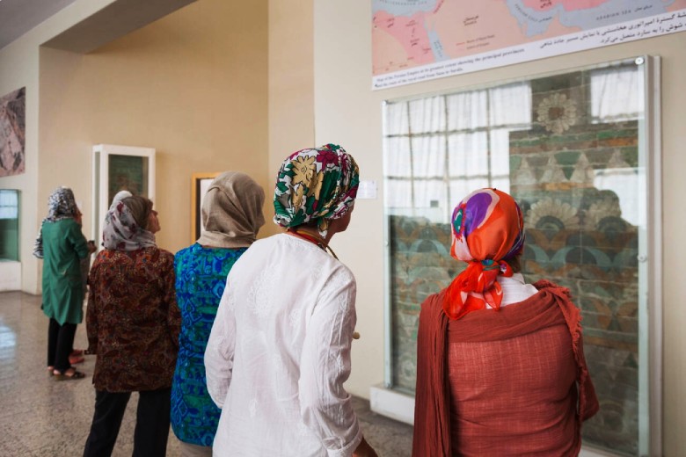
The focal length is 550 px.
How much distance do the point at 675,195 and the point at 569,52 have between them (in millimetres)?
835

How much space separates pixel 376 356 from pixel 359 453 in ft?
7.67

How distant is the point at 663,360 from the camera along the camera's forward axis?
242 centimetres

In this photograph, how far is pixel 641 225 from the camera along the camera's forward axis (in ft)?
8.04

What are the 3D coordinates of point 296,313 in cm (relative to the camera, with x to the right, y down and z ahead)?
(-11, 20, 127)

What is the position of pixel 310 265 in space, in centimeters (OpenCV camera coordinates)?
(-8, 9, 128)

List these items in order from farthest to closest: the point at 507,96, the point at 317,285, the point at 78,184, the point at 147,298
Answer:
1. the point at 78,184
2. the point at 507,96
3. the point at 147,298
4. the point at 317,285

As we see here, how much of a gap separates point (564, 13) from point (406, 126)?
1.06 meters

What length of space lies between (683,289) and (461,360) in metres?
1.43

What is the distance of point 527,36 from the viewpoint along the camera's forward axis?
2.80 meters

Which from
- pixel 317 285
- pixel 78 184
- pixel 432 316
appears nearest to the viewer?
pixel 317 285

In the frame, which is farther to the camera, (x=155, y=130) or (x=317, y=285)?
(x=155, y=130)

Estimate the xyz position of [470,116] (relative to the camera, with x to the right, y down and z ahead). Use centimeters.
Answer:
(71, -62, 305)

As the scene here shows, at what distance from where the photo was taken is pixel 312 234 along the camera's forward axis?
138cm

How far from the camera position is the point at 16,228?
9203 mm

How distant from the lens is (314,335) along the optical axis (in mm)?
1198

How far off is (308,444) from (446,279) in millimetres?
2081

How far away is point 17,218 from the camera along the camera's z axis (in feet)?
30.0

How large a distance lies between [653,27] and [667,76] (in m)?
0.23

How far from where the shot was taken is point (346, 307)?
1.22 meters

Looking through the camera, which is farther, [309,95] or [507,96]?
[309,95]

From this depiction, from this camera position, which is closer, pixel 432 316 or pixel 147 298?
pixel 432 316

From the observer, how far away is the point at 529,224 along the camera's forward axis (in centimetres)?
282
